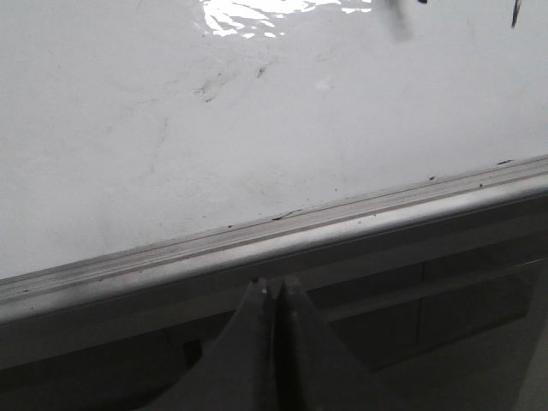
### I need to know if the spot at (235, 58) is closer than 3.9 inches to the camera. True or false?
false

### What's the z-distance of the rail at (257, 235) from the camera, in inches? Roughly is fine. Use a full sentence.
The distance between the lens and the rail at (257, 235) is 8 inches.

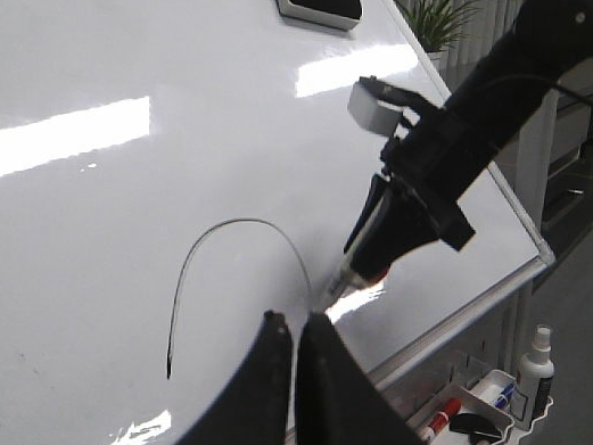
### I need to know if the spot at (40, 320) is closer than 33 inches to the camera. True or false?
true

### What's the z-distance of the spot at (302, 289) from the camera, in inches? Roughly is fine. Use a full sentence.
The distance between the lens and the spot at (302, 289) is 19 inches.

